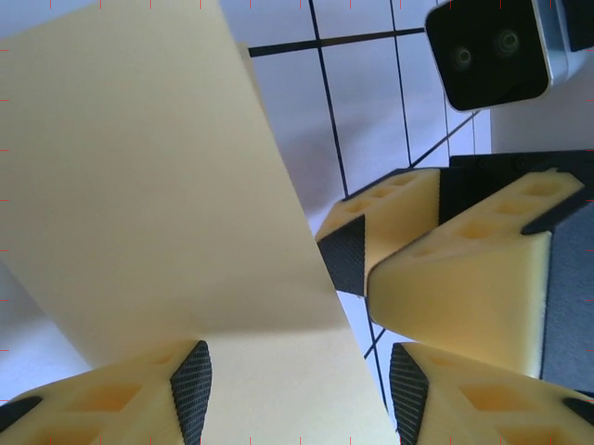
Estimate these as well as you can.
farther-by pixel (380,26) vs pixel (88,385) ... 175 millimetres
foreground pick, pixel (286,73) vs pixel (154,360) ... pixel (154,360)
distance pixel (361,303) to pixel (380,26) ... 186 millimetres
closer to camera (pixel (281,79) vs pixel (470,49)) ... pixel (470,49)
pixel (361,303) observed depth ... 244 millimetres
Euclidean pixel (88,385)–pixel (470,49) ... 153 millimetres
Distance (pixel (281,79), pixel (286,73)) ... 5 millimetres
